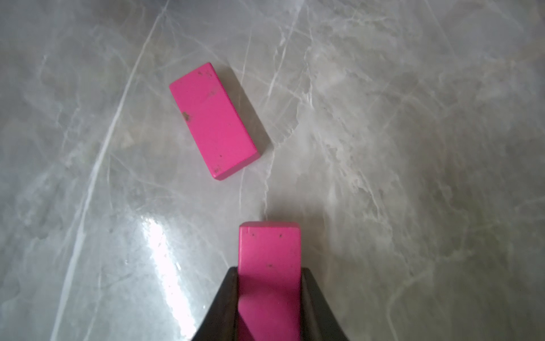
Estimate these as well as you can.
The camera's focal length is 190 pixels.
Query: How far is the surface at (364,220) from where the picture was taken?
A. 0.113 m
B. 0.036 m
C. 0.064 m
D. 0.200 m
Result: A. 0.113 m
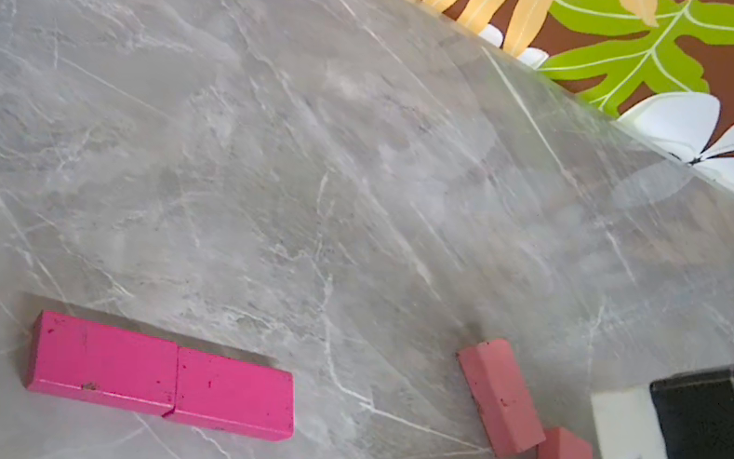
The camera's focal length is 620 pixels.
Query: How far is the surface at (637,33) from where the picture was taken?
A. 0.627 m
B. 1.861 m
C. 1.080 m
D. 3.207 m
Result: A. 0.627 m
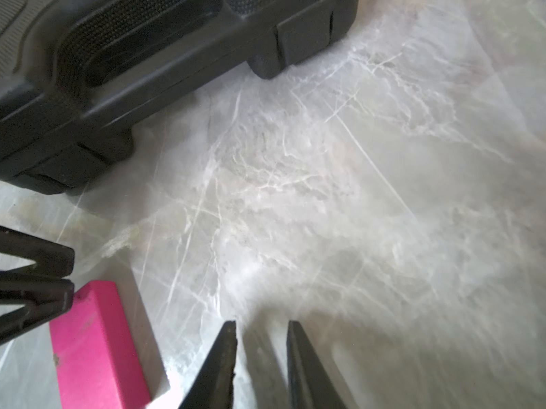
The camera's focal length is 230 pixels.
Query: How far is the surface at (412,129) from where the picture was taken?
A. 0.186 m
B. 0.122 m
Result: B. 0.122 m
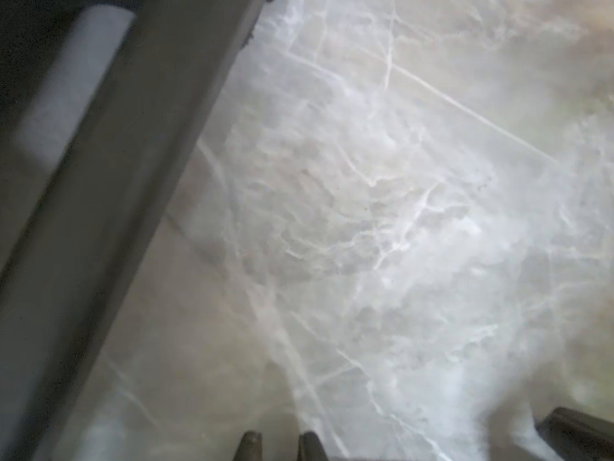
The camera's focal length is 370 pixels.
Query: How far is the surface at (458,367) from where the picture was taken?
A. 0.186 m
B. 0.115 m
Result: B. 0.115 m
